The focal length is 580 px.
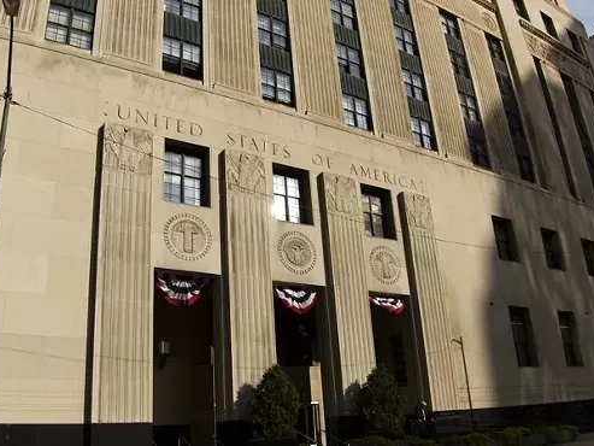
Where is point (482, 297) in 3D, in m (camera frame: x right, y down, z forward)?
(9.14, 3.66, 29.13)

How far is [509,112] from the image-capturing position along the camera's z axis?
38.7 m

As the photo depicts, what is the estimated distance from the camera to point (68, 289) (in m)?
17.6

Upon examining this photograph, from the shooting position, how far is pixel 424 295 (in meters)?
26.3

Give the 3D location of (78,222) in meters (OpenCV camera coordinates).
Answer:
(-7.12, -0.02, 18.52)

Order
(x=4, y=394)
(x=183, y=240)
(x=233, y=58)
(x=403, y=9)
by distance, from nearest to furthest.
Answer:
(x=4, y=394)
(x=183, y=240)
(x=233, y=58)
(x=403, y=9)

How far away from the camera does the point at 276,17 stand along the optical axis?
2766 cm

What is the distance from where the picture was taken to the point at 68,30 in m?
21.5

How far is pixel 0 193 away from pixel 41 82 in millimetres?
4411

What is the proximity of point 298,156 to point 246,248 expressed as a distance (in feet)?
18.0

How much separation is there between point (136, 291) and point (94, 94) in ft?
24.1

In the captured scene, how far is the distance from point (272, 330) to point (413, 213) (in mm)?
10078

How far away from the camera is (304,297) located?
911 inches

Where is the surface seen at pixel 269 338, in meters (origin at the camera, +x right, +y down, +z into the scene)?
(-1.01, 4.14, 20.82)

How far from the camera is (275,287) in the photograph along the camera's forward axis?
22566 millimetres

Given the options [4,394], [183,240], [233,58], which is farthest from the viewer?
[233,58]

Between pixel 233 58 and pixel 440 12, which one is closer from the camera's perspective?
pixel 233 58

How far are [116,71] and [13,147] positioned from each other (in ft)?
16.5

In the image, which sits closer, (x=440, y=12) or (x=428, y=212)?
(x=428, y=212)

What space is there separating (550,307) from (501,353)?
578 centimetres

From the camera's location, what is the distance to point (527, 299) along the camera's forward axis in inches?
1245

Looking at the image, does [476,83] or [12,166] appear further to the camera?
[476,83]

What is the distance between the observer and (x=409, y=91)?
32.2 m
